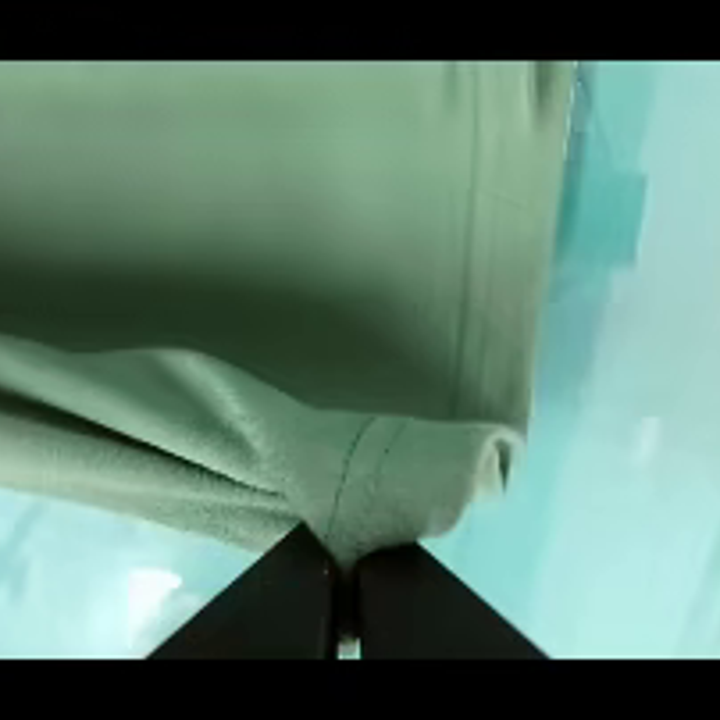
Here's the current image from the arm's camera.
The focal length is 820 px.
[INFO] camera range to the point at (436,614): 0.12 metres
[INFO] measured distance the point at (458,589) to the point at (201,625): 0.04 metres
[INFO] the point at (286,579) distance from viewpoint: 0.13 metres
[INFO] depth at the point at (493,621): 0.12 metres
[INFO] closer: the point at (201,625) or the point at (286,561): the point at (201,625)
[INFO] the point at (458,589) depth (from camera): 0.12 metres
